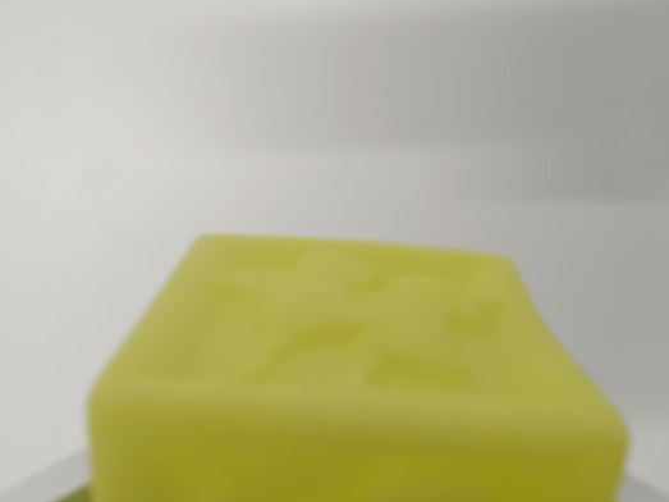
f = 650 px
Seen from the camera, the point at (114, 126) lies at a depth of 0.259 metres.
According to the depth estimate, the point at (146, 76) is 0.252 metres from the camera.
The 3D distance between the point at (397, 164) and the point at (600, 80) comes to 0.084 metres.
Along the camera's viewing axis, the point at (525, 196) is 0.265 metres out.
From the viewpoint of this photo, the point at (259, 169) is 0.263 metres away.
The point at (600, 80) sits 0.249 metres from the camera.
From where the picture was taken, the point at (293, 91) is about 0.253 metres away.
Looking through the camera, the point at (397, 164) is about 0.261 metres away.
